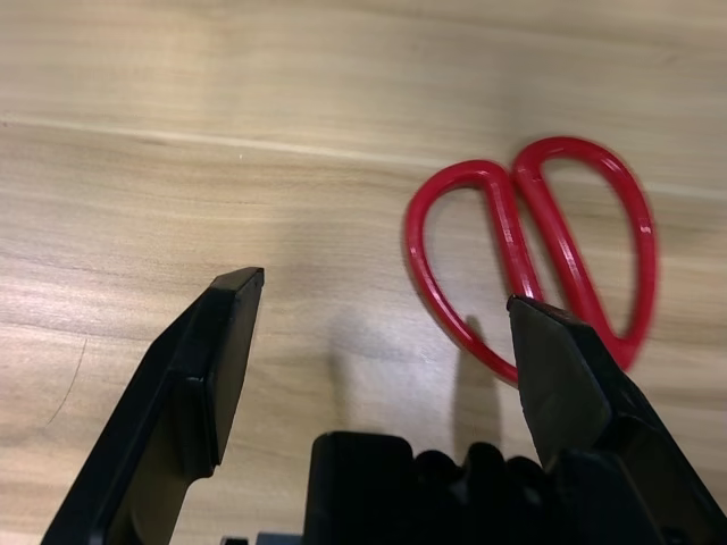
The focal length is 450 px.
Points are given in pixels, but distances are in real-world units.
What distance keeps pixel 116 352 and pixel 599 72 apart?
0.211 m

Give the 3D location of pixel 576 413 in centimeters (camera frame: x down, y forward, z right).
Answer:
(2.7, 8.6, 4.2)

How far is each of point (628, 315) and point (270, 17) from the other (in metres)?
0.182

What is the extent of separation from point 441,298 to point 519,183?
5.1 centimetres

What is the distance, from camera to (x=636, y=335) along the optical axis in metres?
0.143

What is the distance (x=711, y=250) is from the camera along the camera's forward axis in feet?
0.511

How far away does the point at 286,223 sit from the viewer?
0.546 feet

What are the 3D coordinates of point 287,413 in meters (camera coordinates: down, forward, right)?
(0.046, 0.150, -0.024)

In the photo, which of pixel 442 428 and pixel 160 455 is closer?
pixel 160 455

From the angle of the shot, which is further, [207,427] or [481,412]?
[481,412]

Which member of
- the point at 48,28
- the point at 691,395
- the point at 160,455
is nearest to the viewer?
the point at 160,455

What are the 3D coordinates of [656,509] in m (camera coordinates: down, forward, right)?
(0.036, 0.069, 0.046)

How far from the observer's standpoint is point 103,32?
188 millimetres

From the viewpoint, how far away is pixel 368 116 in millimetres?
175

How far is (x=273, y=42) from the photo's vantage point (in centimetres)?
18.4

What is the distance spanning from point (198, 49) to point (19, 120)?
0.077m

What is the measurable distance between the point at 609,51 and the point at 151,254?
0.641 ft

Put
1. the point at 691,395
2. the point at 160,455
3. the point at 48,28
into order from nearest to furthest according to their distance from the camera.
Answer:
the point at 160,455 < the point at 691,395 < the point at 48,28

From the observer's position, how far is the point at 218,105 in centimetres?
17.8

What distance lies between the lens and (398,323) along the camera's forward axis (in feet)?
0.511

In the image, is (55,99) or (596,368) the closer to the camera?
(596,368)

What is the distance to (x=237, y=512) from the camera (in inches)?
5.63

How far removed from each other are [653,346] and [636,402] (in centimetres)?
9.0
